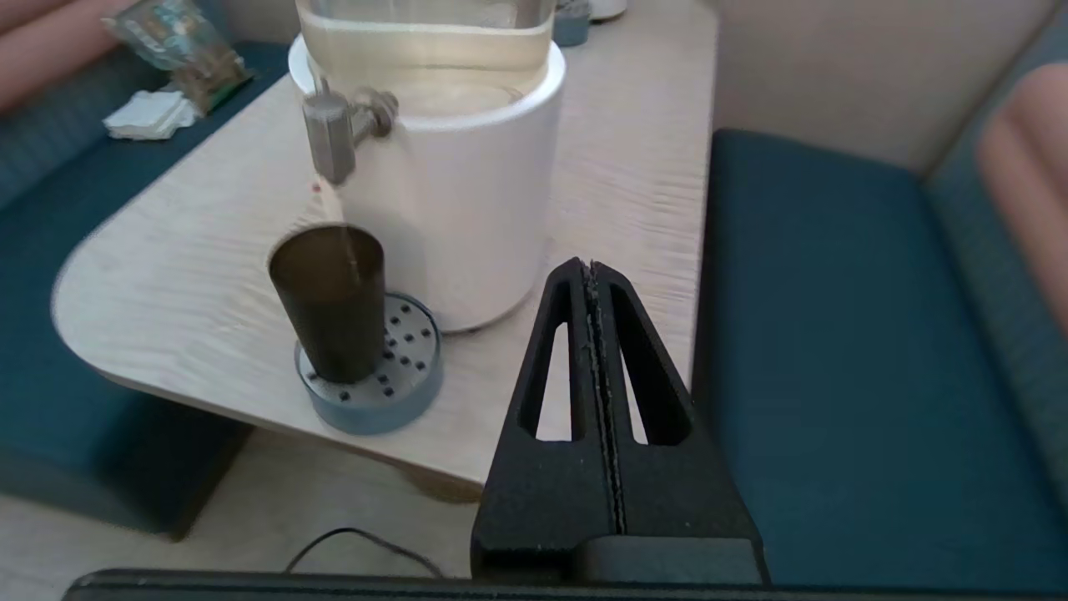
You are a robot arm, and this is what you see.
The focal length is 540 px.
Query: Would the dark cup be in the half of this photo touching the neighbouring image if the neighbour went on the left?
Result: Yes
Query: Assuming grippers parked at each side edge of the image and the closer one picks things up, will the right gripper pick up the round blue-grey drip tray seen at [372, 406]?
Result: No
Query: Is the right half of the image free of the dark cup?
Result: Yes
